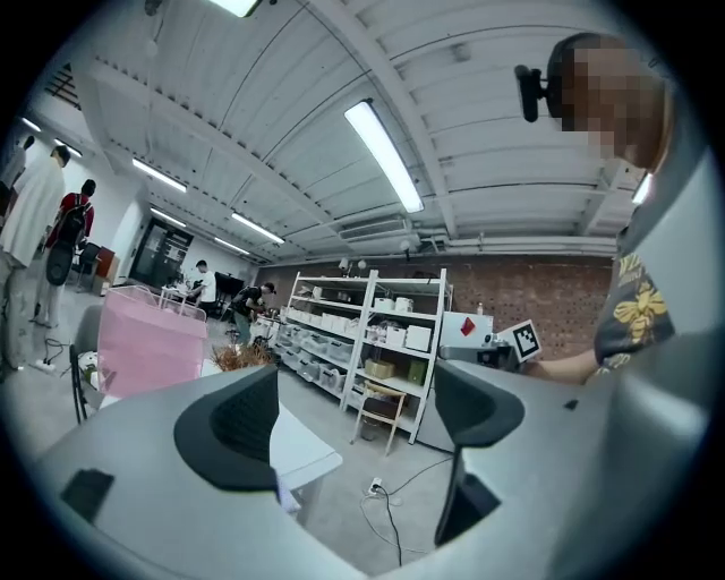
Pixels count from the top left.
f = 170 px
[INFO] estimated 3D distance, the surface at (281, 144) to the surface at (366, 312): 8 feet
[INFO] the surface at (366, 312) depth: 8 feet
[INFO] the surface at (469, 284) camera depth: 7 feet
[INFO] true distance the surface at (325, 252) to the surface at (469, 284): 12 feet
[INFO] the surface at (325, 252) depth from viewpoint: 15 feet
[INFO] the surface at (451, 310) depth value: 8 feet
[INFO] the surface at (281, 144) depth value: 5 feet
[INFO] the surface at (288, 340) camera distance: 10 feet
